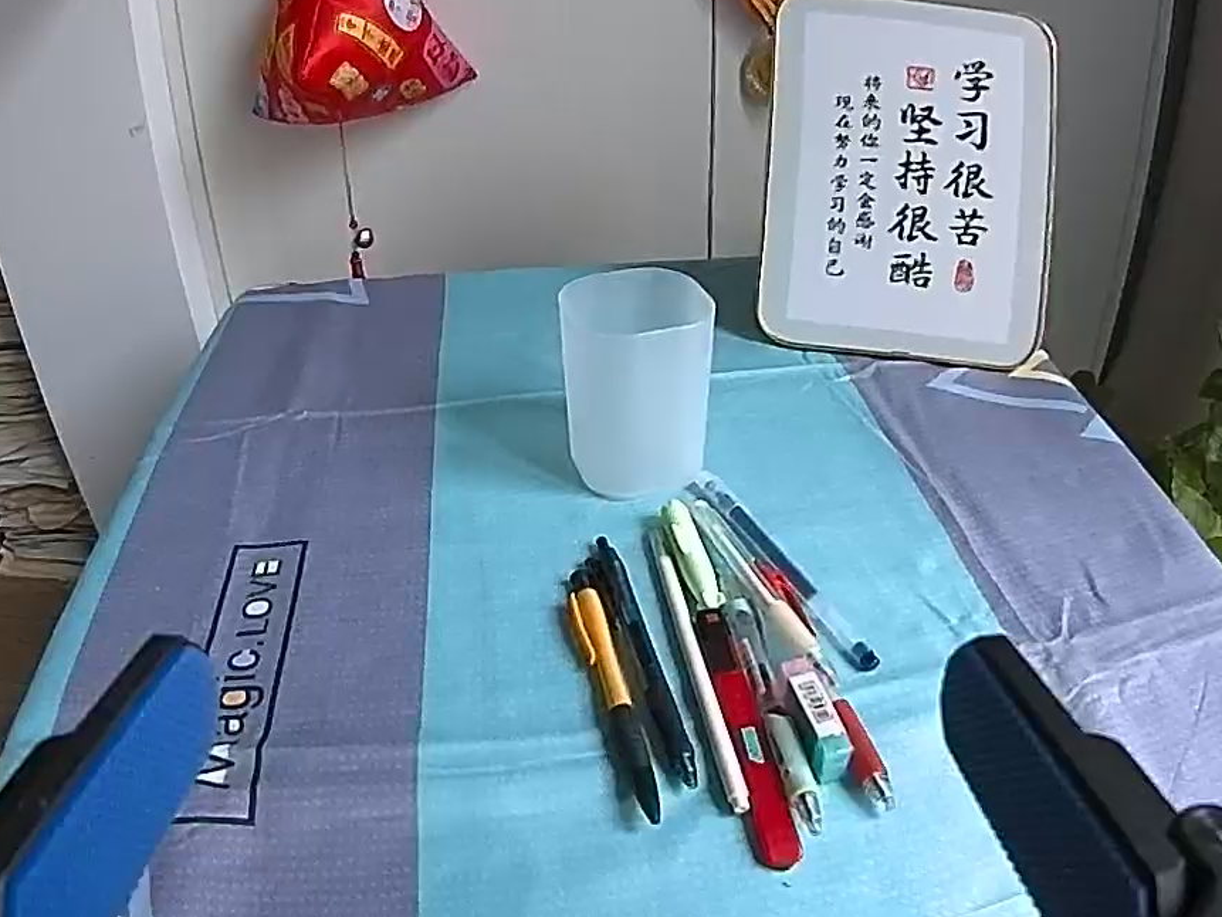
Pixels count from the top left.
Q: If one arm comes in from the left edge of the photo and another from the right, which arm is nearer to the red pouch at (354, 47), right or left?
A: left
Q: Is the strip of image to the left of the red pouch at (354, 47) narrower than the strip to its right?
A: yes
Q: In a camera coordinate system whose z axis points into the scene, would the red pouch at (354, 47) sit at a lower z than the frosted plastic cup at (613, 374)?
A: no
